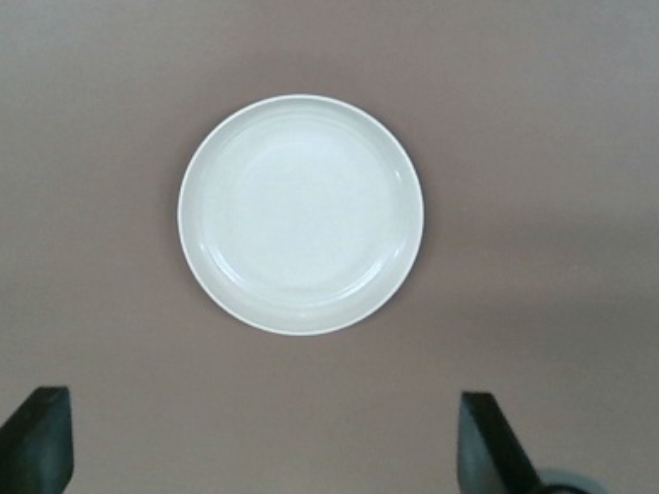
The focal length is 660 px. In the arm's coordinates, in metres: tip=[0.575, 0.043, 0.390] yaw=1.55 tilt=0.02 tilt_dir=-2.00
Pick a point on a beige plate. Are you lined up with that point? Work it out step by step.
Beige plate: pixel (302, 217)
Where the gripper would land: (304, 187)
Gap right in the picture: about -0.002 m
Gap up in the picture: about -0.025 m
Picture right, in the arm's axes = (cos(yaw), sin(yaw)) = (cos(1.55), sin(1.55)) = (0.021, 1.000)
Picture up, in the arm's axes = (-sin(yaw), cos(yaw)) = (-1.000, 0.021)
Move = gap right * picture right + gap up * picture up = -0.002 * (0.021, 1.000) + (-0.025) * (-1.000, 0.021) = (0.025, -0.003) m
Goal = tip + move = (0.575, 0.043) + (0.025, -0.003) = (0.600, 0.040) m
Length of the move = sqrt(0.025^2 + (-0.003)^2) = 0.025 m
Lined up (within 0.02 m)? 0.025 >= 0.02, so no
